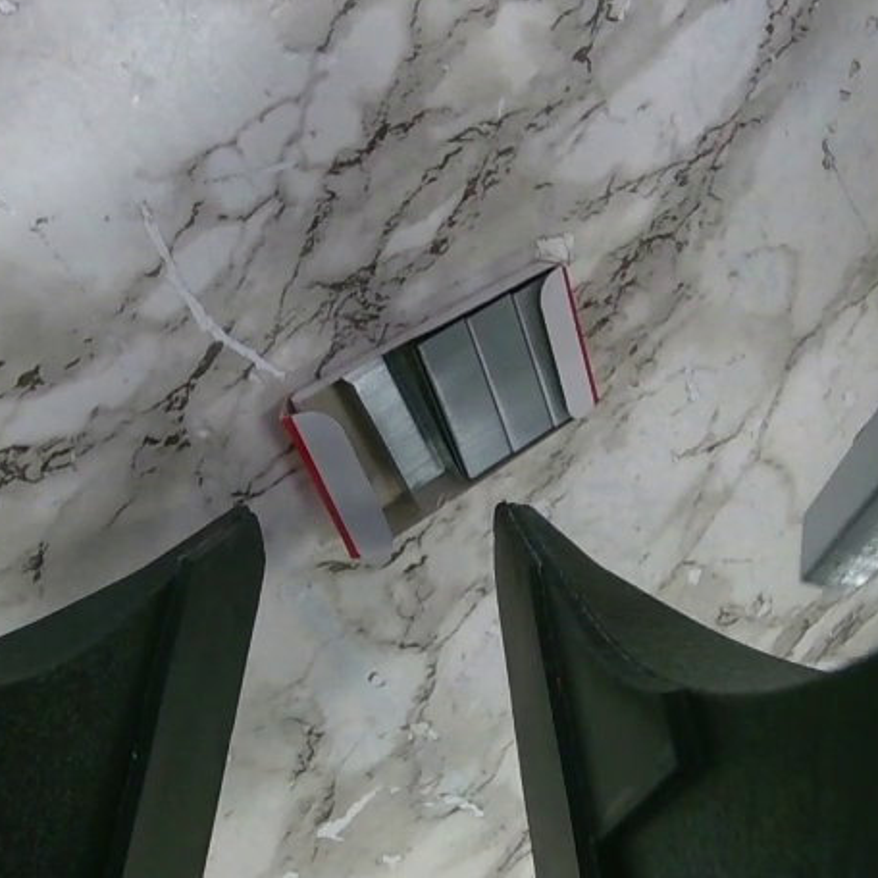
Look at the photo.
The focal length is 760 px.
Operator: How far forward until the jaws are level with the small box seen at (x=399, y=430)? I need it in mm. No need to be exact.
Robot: 23 mm
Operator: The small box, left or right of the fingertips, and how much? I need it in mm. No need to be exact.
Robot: right: 4 mm
